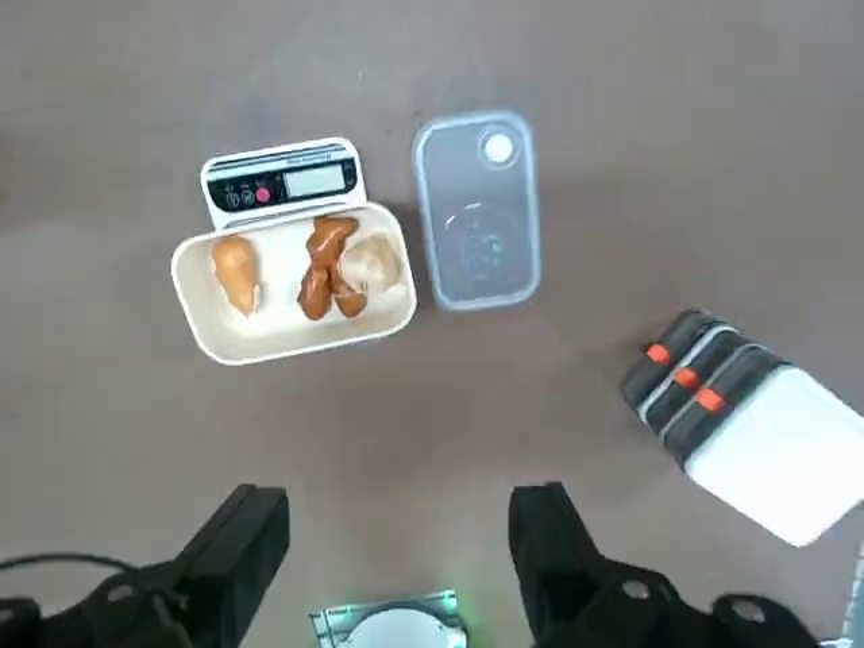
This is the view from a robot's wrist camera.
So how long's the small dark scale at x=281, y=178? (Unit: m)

0.15

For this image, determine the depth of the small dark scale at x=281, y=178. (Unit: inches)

19

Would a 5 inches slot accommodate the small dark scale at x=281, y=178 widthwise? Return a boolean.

True

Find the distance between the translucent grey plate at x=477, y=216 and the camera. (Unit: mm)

526

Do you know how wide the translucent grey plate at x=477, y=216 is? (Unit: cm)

12

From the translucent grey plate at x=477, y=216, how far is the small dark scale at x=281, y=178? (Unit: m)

0.19

